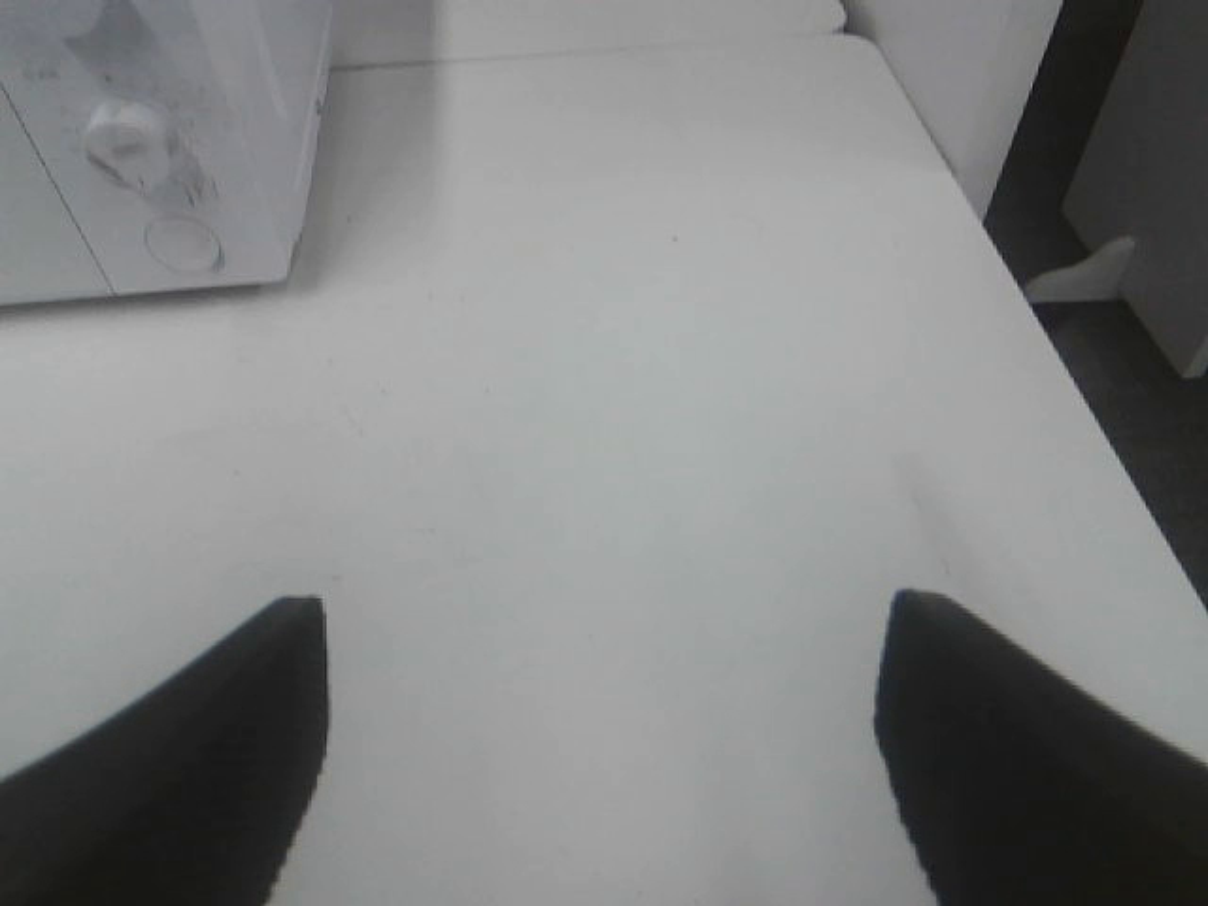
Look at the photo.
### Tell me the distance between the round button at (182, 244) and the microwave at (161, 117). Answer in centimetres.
7

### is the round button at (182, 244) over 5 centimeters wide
no

